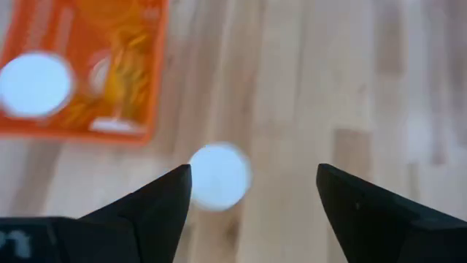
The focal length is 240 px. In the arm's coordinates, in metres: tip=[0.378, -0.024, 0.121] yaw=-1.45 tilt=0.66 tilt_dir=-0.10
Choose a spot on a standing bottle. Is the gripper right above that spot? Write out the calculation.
Standing bottle: at (218, 175)
Where the gripper would land: (237, 184)
Error right in the picture ≈ -0.013 m
Error up in the picture ≈ 0.007 m
Picture right, in the arm's axes = (cos(yaw), sin(yaw)) = (cos(-1.45), sin(-1.45)) = (0.121, -0.993)
Picture up, in the arm's axes = (-sin(yaw), cos(yaw)) = (0.993, 0.121)
Move = error right * picture right + error up * picture up = -0.013 * (0.121, -0.993) + 0.007 * (0.993, 0.121) = (0.005, 0.014) m
Target = tip + move = (0.378, -0.024) + (0.005, 0.014) = (0.383, -0.010) m
Distance to move = sqrt(0.005^2 + 0.014^2) = 0.015 m
Lined up (within 0.02 m)? 0.015 < 0.02, so yes
